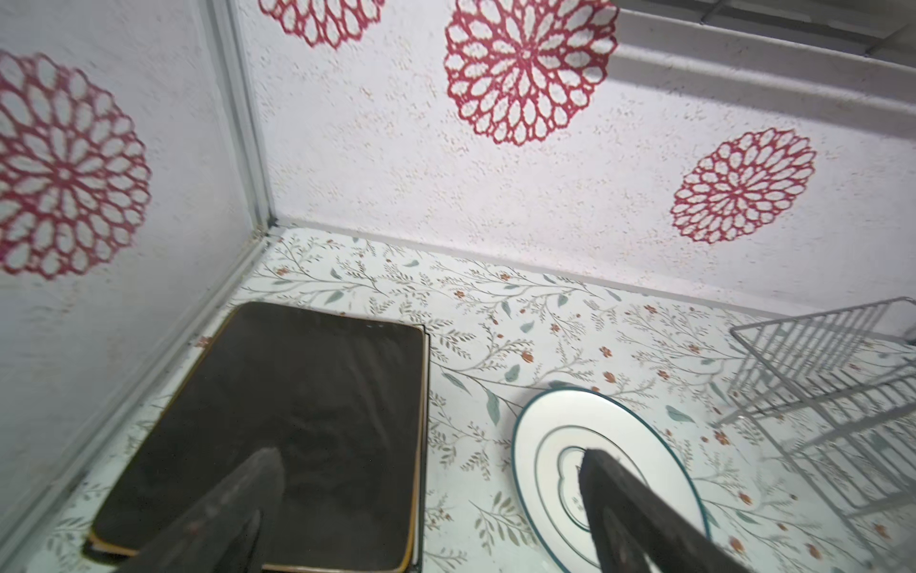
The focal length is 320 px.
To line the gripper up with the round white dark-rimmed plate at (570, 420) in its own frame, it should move 15.8 cm to the right and 19.9 cm down.
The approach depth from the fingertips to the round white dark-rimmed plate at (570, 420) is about 19.1 cm.
